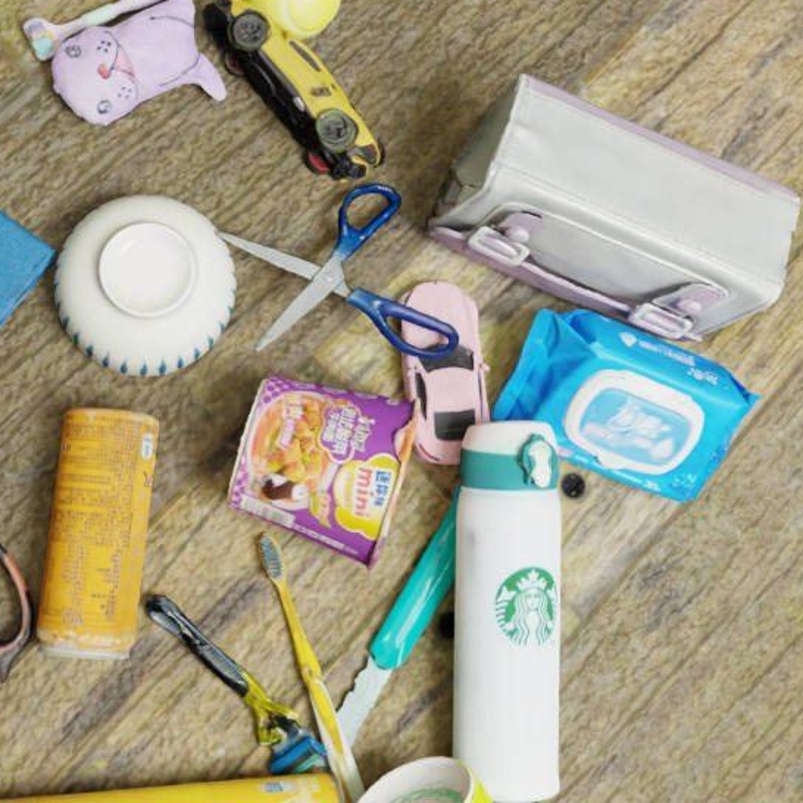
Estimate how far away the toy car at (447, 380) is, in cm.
88.6
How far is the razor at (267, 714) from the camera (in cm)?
83.1
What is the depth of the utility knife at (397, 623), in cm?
86.2
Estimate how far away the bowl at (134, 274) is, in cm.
84.6
